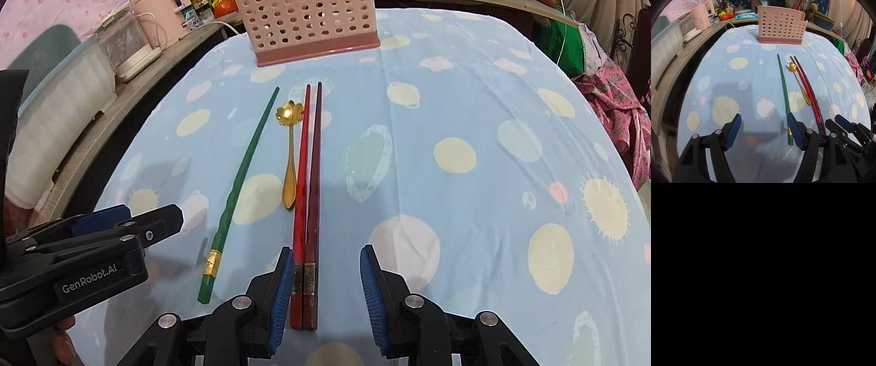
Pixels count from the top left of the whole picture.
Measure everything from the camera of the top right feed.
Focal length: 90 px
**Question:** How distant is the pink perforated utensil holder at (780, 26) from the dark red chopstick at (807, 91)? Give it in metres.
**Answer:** Approx. 0.234 m.

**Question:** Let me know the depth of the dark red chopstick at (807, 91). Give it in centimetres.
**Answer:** Approx. 18.4 cm.

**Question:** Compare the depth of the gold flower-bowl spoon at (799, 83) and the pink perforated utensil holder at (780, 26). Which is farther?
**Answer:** The pink perforated utensil holder.

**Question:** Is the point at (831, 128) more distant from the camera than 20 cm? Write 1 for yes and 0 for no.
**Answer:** 0

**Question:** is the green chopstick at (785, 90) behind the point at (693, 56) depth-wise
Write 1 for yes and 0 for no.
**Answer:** 0

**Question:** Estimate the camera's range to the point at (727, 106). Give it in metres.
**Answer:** Approx. 0.165 m.

